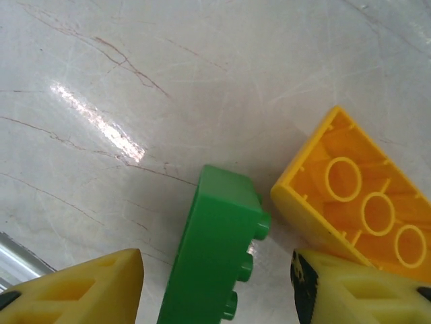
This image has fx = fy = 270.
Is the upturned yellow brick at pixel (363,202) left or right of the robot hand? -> right
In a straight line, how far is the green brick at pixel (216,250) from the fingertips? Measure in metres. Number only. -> 0.021
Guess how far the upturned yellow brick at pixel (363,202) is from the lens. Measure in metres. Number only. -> 0.081
